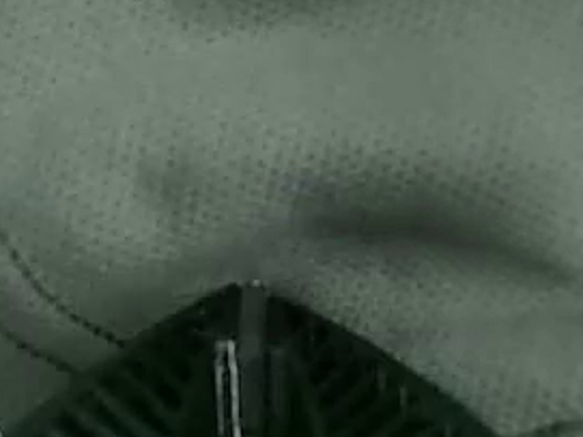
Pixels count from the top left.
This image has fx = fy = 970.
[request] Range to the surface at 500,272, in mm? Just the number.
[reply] 116
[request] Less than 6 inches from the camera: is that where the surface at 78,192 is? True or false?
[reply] True
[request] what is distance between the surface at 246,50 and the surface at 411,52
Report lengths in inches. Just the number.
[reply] 0.8
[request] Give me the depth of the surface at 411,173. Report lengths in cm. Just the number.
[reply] 11.0
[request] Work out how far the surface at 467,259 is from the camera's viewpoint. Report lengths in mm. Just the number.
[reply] 116
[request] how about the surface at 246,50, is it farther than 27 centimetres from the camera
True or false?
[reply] False
